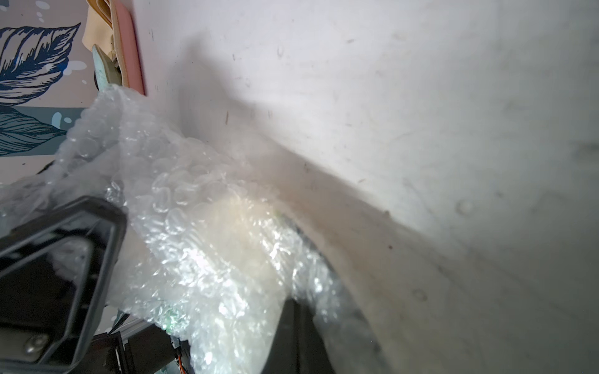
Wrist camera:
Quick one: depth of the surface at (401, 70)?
5.7 centimetres
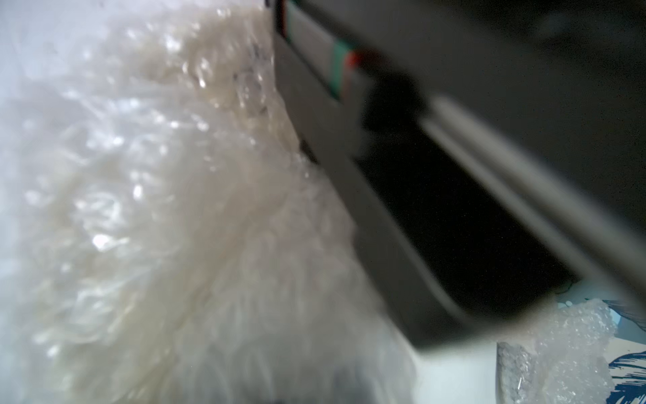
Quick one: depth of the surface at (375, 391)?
6.3 centimetres
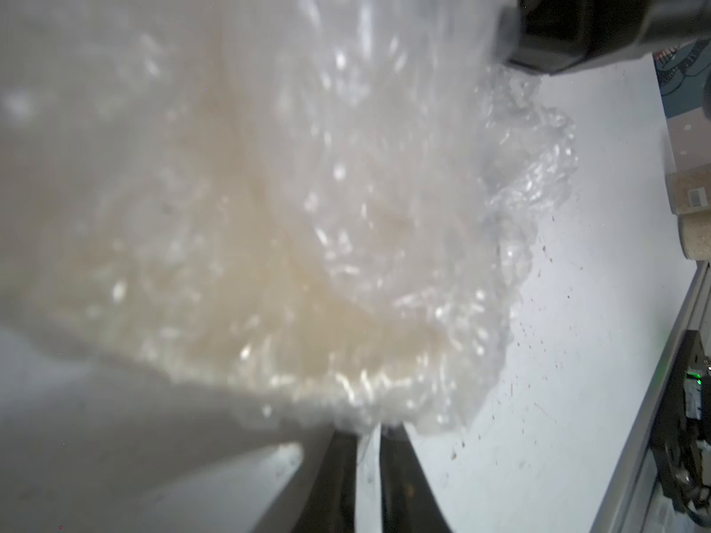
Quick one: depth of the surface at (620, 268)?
24.0 centimetres
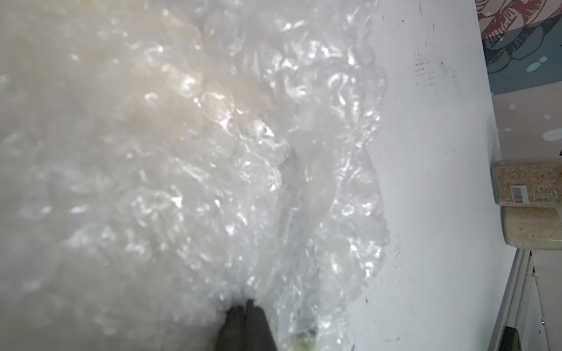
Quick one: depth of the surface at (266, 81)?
9.5 centimetres
